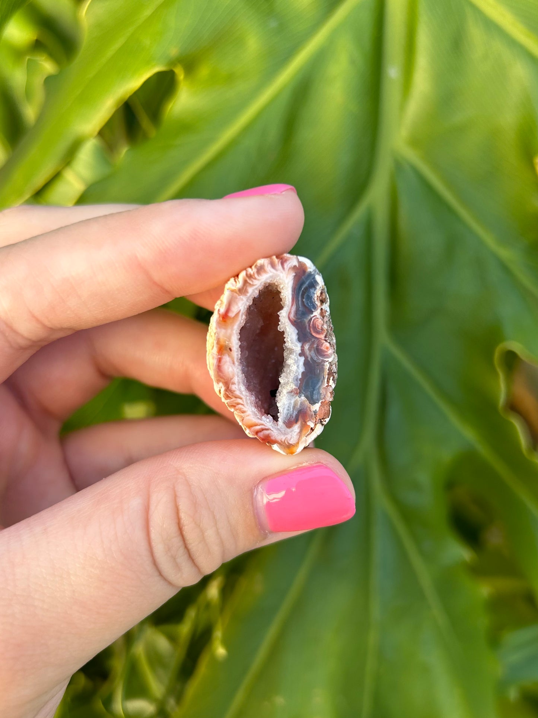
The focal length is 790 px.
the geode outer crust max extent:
0.031 m
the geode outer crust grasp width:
0.020 m
